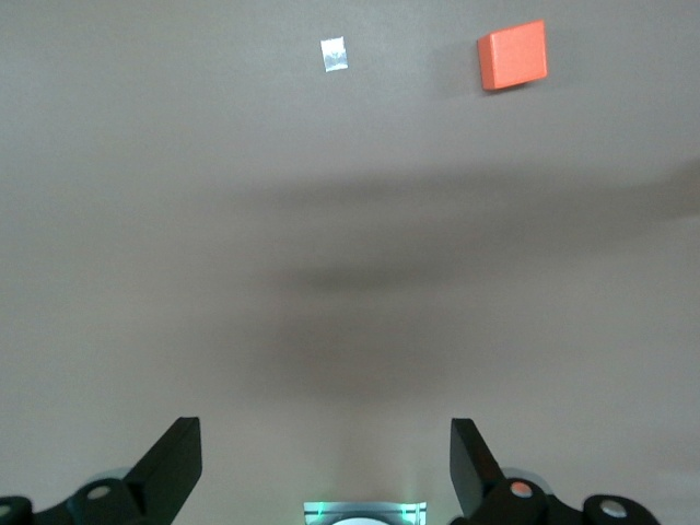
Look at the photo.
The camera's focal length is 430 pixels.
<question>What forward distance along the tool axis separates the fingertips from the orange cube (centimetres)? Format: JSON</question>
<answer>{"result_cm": 25.0}</answer>
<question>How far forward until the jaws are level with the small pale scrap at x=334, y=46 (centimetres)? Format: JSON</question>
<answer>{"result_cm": 29.9}</answer>
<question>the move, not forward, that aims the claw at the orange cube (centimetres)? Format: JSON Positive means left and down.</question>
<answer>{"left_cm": -15.7, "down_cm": -24.2}</answer>
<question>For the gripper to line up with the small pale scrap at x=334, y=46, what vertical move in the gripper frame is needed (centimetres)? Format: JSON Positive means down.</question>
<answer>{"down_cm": -26.7}</answer>
